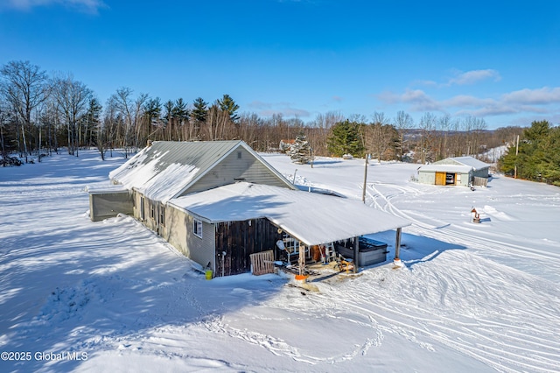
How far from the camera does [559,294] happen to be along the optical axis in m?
13.2

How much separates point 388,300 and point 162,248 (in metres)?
9.99

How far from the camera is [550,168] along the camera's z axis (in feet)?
150

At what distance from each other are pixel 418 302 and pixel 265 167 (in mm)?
9674

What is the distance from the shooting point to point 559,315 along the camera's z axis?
37.2 ft

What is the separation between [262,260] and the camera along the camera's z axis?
1378cm

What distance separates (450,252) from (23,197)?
3055cm

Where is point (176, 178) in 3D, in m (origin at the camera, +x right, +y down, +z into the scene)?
(-5.23, -0.42, 17.94)

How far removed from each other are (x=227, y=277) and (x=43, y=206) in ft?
61.9

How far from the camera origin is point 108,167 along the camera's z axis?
45.3 metres

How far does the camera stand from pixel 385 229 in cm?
1416

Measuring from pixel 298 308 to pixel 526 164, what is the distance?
2266 inches

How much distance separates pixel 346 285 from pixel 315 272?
1.53 m

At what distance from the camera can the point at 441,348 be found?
28.9 feet

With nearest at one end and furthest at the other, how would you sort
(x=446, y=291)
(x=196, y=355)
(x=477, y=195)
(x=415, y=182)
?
1. (x=196, y=355)
2. (x=446, y=291)
3. (x=477, y=195)
4. (x=415, y=182)

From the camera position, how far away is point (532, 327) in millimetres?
10406

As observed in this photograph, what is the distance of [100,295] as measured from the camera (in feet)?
34.6

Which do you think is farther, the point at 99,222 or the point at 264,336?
the point at 99,222

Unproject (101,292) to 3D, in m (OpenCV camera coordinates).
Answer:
(-5.40, 3.21, 10.72)

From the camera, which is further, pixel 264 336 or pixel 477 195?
pixel 477 195

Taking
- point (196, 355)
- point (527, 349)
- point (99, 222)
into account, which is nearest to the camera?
point (196, 355)

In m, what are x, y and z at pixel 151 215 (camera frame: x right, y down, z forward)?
(-7.03, 1.61, 19.50)

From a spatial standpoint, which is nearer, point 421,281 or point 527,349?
point 527,349
